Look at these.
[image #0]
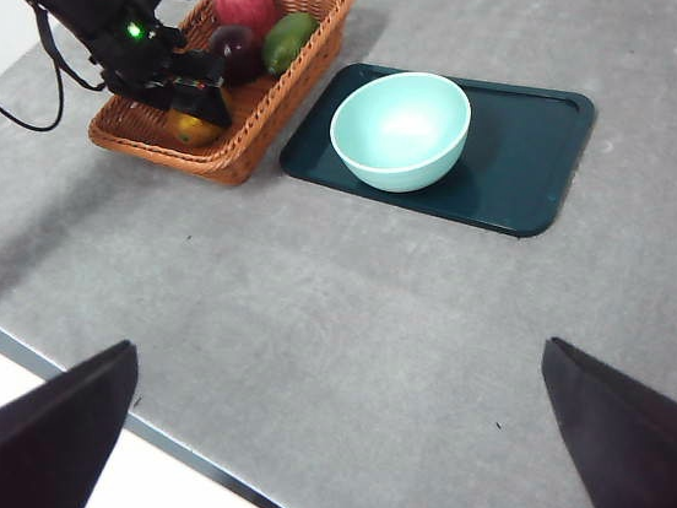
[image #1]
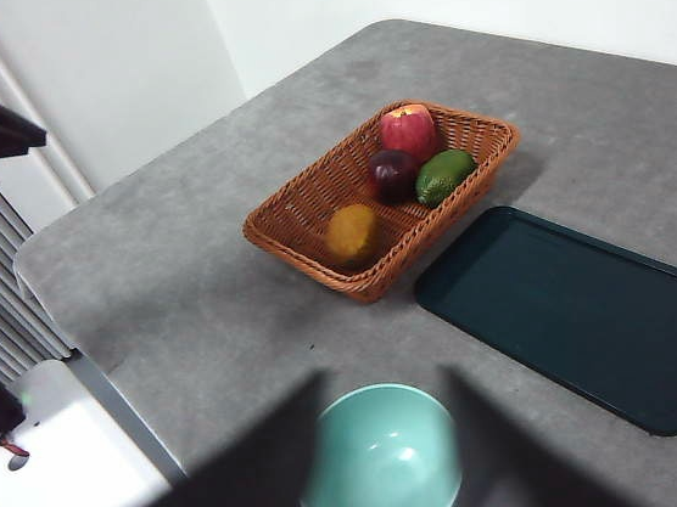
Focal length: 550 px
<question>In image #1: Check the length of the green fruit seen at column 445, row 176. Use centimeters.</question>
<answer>7.7 centimetres</answer>
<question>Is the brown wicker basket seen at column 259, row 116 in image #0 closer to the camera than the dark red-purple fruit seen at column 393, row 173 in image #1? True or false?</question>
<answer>true</answer>
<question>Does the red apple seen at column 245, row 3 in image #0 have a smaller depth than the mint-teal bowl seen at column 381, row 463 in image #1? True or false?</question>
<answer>false</answer>
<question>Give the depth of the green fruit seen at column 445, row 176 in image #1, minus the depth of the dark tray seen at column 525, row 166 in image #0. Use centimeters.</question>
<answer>11.2 centimetres</answer>
